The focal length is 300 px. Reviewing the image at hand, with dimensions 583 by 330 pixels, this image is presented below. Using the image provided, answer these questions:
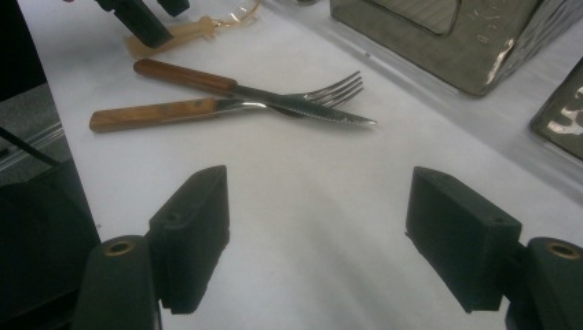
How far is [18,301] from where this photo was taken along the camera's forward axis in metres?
0.177

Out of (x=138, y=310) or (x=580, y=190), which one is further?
(x=580, y=190)

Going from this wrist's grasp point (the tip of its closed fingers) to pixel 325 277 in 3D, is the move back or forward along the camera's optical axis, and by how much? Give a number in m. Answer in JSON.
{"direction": "forward", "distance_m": 0.040}

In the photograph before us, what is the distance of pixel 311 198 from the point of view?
177 millimetres

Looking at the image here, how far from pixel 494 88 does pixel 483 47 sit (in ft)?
0.137

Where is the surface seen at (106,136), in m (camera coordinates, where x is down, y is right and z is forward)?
(-0.021, -0.139, 0.224)

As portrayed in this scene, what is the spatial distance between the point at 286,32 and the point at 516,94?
7.20 inches

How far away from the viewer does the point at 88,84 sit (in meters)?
0.261

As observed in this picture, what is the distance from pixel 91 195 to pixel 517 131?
275 millimetres

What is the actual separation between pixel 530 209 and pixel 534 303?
0.430ft

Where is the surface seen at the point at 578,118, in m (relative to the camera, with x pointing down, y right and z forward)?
(-0.024, 0.149, 0.155)

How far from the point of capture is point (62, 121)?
0.787 ft

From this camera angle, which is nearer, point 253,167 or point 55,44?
point 253,167

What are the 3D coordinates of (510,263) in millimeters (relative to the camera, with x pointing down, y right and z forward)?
(21, 48, 65)

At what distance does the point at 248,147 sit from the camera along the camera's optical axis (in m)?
0.202

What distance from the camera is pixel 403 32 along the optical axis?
21.0 cm

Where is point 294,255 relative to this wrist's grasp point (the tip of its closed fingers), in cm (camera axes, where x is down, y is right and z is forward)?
(4.2, -0.7, 4.8)

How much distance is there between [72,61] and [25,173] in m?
1.078

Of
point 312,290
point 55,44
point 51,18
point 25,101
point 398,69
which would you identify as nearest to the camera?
point 312,290

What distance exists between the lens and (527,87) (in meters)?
0.200

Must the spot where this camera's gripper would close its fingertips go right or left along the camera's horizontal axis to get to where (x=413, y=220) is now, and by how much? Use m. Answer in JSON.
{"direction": "right", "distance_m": 0.030}

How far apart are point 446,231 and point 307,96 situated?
6.13 inches

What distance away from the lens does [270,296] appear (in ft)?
0.494

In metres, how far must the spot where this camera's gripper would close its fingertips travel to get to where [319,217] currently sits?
0.062

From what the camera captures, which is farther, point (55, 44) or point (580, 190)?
point (55, 44)

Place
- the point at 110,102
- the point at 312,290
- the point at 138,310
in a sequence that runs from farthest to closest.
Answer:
the point at 110,102 > the point at 312,290 > the point at 138,310

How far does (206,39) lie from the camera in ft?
0.904
